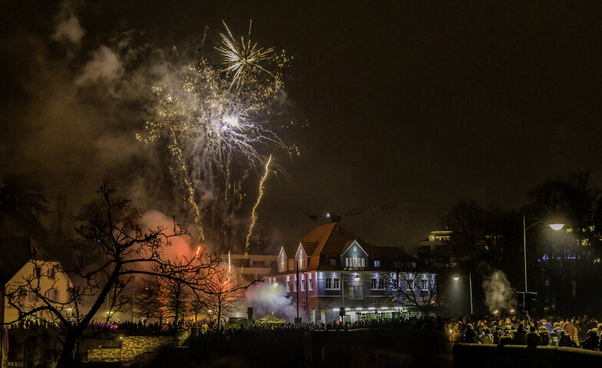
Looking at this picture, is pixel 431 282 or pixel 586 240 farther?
pixel 431 282

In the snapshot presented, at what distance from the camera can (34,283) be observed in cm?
4866

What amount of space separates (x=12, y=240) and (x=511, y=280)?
1635 inches

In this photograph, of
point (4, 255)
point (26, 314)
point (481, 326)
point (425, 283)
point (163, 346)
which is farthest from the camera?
point (425, 283)

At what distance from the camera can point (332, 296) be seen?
230 feet

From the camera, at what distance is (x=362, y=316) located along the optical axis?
233 feet

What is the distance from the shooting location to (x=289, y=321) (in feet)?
235

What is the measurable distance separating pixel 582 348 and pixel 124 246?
45.8 ft

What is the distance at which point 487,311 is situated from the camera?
54219mm

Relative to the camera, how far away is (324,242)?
2923 inches

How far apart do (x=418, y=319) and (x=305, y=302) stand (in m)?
30.4

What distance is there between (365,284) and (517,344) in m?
53.8

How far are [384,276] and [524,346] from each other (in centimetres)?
5185

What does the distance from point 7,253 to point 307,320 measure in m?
32.2

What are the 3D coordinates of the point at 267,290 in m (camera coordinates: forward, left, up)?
(76.06, 4.05, -12.94)

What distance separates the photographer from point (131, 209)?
5500 centimetres

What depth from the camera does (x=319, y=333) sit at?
42000 millimetres

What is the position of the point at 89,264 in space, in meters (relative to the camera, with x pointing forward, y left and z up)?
(59.12, 19.94, -7.60)

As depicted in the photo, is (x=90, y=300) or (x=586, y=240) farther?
(x=90, y=300)

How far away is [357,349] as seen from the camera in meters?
41.0

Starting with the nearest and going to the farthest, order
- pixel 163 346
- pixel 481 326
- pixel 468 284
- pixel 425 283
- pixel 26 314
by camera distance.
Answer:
pixel 26 314 < pixel 481 326 < pixel 163 346 < pixel 468 284 < pixel 425 283

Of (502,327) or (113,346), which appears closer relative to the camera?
(502,327)

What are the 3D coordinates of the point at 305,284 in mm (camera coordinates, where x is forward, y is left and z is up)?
(71375, -568, -11447)
